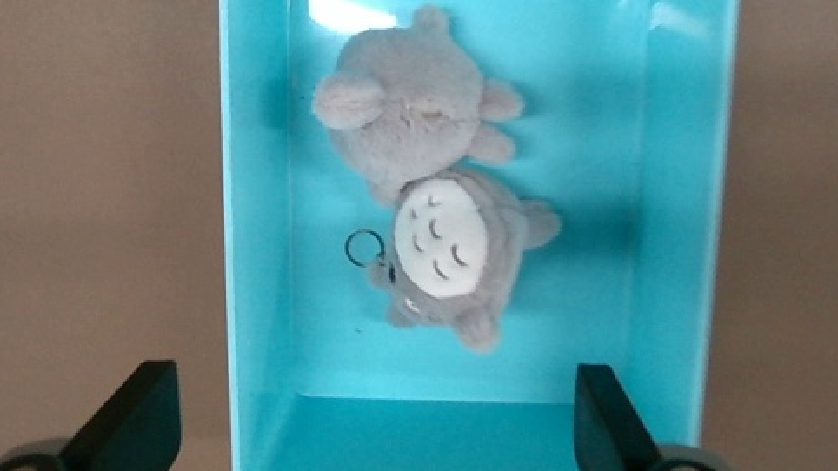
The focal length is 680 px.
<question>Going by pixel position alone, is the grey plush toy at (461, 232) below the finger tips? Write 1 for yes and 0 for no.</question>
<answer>0.</answer>
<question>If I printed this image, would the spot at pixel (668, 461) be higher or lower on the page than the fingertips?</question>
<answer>Lower.</answer>
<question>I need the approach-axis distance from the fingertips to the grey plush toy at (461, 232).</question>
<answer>Approx. 20 cm.</answer>
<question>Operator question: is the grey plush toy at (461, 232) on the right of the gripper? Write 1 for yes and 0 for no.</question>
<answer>1</answer>
